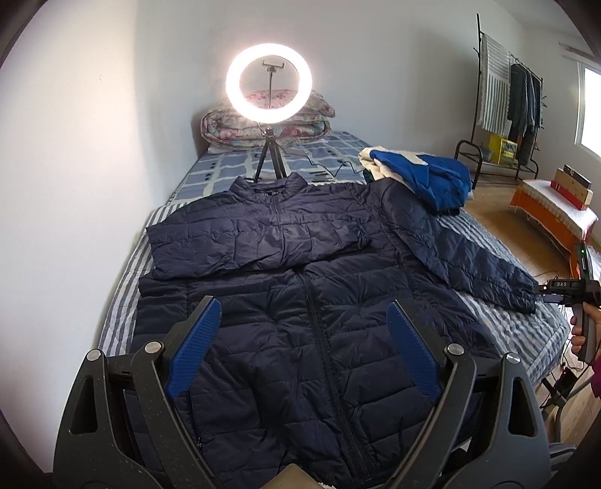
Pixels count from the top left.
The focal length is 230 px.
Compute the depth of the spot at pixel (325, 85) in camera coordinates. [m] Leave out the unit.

1.343

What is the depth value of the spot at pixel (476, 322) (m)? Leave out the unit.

0.260

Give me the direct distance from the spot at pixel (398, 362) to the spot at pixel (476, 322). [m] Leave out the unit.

0.151

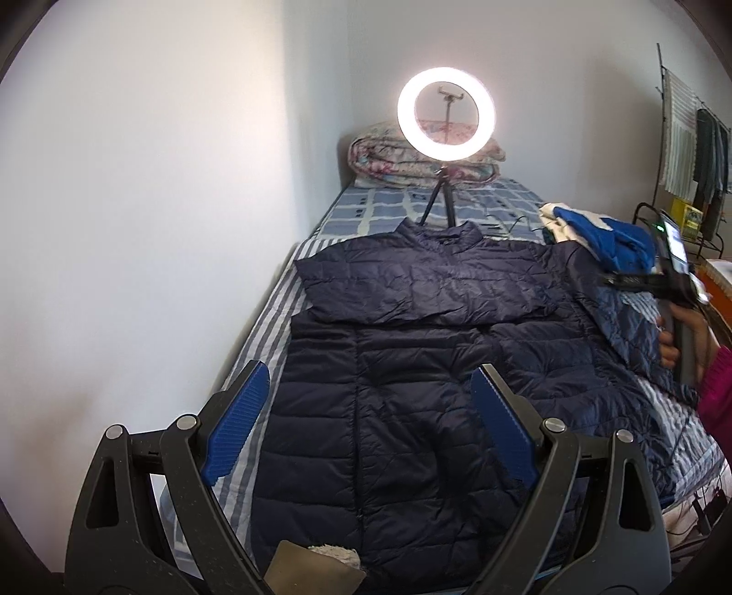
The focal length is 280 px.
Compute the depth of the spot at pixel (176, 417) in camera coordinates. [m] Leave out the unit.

0.255

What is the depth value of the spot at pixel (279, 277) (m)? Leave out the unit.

0.588

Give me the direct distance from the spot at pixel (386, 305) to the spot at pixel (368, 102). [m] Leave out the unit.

1.377

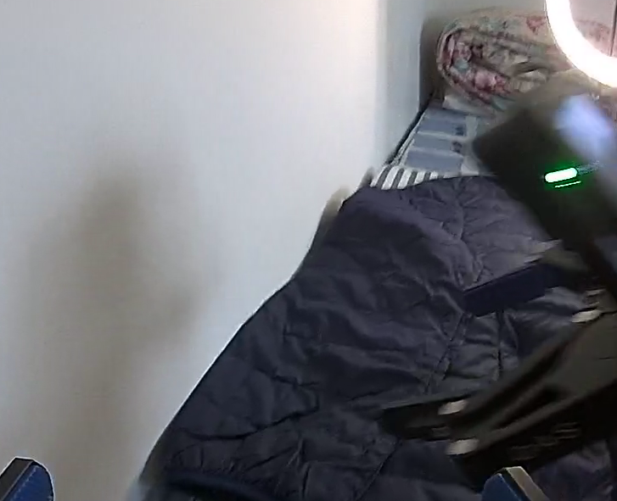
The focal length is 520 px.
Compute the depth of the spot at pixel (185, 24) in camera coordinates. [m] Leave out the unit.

0.272

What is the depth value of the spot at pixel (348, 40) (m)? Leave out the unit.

0.599

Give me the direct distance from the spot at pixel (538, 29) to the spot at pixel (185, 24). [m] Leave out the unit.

1.149

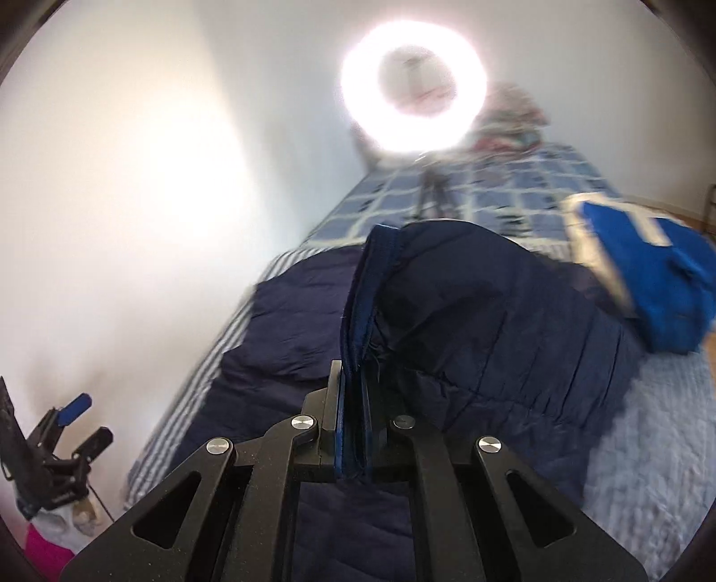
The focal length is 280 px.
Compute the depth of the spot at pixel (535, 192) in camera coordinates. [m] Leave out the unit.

0.596

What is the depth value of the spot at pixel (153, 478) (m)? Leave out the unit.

0.274

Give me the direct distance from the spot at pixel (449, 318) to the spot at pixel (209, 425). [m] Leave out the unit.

0.364

